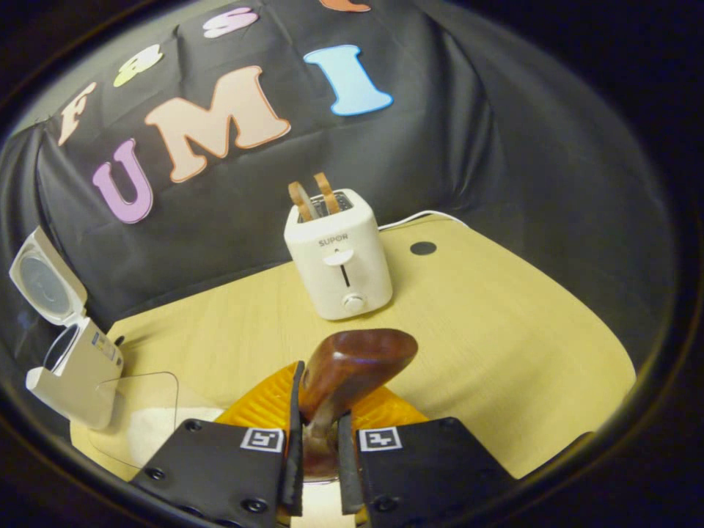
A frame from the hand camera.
- Which has more distance from the camera: the wooden table seen at (512,330) or the spot at pixel (138,186)? Reply in plain English.
- The spot at pixel (138,186), I'd say.
- In this picture, how far from the camera is the spot at pixel (394,159)? Reply in plain English.
- The spot at pixel (394,159) sits about 0.544 m away.
- Which is nearer to the camera, would you say: the brown wooden spoon seen at (358,361) or the white toaster seen at (340,264)? Reply in plain English.
- Closer: the brown wooden spoon
- Find the depth of the spot at pixel (314,408). Reply in plain English.
- Close to 0.078 m.
- How far do you reckon the wooden table seen at (512,330) is from the spot at pixel (343,281)? Reply in plain English.
- Roughly 0.234 m.
- Check: the spot at pixel (371,237) nearer than 0.14 m to camera? Write 1 for yes and 0 for no.
- 0
- Along the camera's optical axis, how much farther is the spot at pixel (343,281) than the spot at pixel (246,433)? Reply in plain English.
- Looks like 0.233 m.
